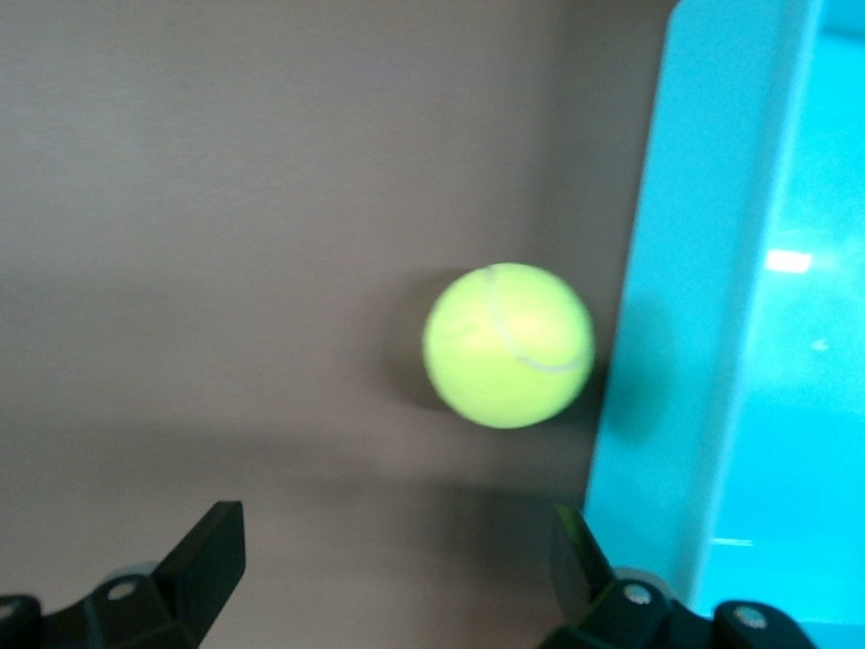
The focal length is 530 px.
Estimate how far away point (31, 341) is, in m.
0.219
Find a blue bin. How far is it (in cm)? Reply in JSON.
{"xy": [773, 465], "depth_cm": 26.7}
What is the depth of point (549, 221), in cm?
23.6
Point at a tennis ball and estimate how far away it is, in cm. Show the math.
Pixel: (508, 341)
Opposite edges: (423, 345), (594, 345)
Span in the image = 594 − 423 = 171 px
Actual span ≈ 6.7 cm
Depth = focal length × actual span / span in the image = 530 × 6.7 / 171 = 20.8 cm
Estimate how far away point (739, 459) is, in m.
0.264
